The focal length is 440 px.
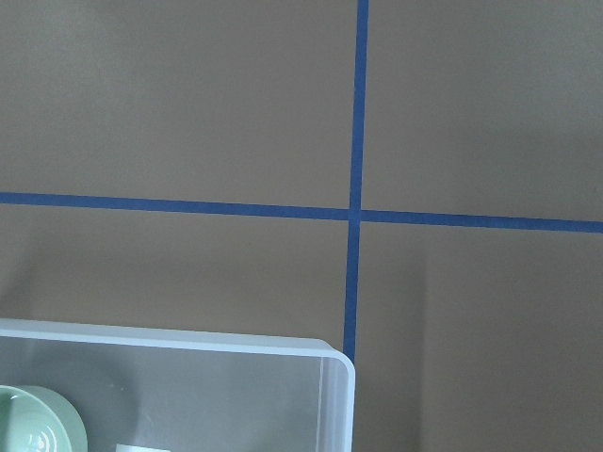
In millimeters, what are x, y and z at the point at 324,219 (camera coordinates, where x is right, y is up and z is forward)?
(19, 8, 377)

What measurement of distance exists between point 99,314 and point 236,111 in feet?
0.689

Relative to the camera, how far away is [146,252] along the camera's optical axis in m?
0.376

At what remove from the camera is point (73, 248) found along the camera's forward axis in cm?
37.8

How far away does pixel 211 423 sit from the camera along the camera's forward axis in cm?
36.0

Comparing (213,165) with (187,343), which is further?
(213,165)

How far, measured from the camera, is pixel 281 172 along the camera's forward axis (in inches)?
14.98

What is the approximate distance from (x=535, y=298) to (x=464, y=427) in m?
0.122

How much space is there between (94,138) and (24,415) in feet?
0.794

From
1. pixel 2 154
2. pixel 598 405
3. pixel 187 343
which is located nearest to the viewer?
pixel 187 343

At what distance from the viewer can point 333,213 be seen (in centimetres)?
37.7

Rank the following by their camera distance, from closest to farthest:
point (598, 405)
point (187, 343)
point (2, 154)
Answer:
point (187, 343), point (598, 405), point (2, 154)

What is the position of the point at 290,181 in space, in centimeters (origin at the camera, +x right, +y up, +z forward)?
(-1.0, 4.1, 38.0)

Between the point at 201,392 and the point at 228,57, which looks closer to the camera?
the point at 201,392

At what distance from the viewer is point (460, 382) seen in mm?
362

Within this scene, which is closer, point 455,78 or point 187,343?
point 187,343

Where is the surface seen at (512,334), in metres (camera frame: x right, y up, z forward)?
(0.175, -0.089, 0.365)

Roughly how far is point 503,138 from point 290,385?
0.278 m

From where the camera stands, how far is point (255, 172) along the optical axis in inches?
15.00

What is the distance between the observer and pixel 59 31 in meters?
0.396

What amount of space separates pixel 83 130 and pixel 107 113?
0.026 metres

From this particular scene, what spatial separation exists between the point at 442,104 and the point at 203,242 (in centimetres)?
23.9

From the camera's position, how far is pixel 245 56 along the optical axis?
0.390 m
